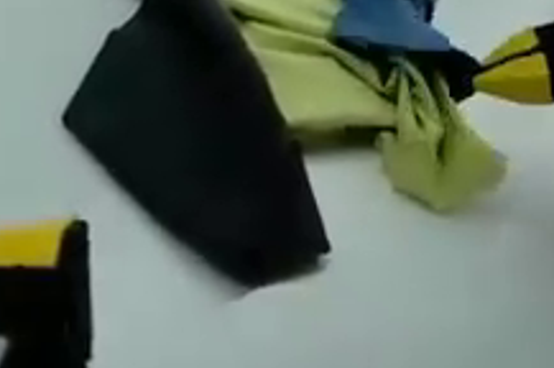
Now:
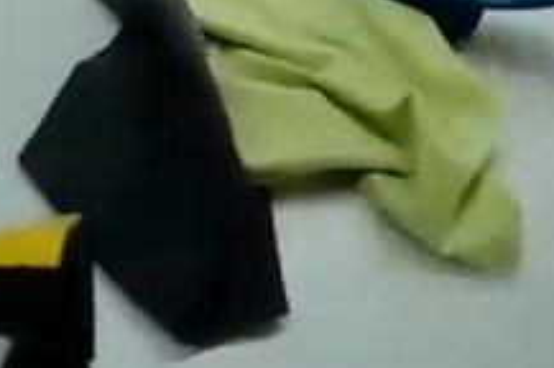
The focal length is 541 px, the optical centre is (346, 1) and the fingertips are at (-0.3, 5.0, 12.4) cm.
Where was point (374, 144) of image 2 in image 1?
[384, 105]
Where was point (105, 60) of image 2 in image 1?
[135, 29]
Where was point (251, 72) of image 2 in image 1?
[267, 42]
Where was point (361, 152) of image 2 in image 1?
[375, 111]
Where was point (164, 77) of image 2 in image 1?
[196, 45]
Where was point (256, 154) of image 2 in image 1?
[290, 112]
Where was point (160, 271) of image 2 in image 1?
[208, 218]
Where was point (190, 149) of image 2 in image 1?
[228, 108]
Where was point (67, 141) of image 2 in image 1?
[109, 102]
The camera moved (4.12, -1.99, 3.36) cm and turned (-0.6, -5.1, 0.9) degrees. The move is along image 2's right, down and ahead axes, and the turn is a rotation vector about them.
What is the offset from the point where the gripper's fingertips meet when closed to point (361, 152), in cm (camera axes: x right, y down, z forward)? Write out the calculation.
Match in image 1: (375, 111)
Lens distortion: small
Corrected for the turn = (375, 111) rotated by (0.6, 5.1, -0.9) degrees = (425, 105)
Shift in x = 425 - 361 = 64 px
Pixels from centre = 425 - 346 = 79 px
Depth = (focal length * move right - pixels from centre * move ahead) / shift = (541 * 4.12 - 79 * 3.36) / 64 = (2228.92 - 265.44) / 64 = 1963.48 / 64 = 30.7 cm
Right of the camera: about 0.8 cm
Down from the camera: about 8.8 cm
From the fingertips = (right, down, depth) - fingertips = (0.8, 8.8, 30.7) - (-0.3, 5.0, 12.4) = (1.1, 3.8, 18.3) cm
Would the fingertips close on that exact spot? no
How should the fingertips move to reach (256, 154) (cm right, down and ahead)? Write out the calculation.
Match in image 1: (290, 112)
Lens distortion: small
Corrected for the turn = (290, 112) rotated by (0.6, 5.1, -0.9) degrees = (340, 106)
Shift in x = 340 - 256 = 84 px
Pixels from centre = 340 - 346 = -6 px
Depth = (focal length * move right - pixels from centre * move ahead) / shift = (541 * 4.12 - (-6) * 3.36) / 84 = (2228.92 - (-20.16)) / 84 = 2249.08 / 84 = 26.8 cm
Right of the camera: about -4.7 cm
Down from the camera: about 7.9 cm
From the fingertips = (right, down, depth) - fingertips = (-4.7, 7.9, 26.8) - (-0.3, 5.0, 12.4) = (-4.4, 2.9, 14.4) cm
Would the fingertips close on that exact spot? no
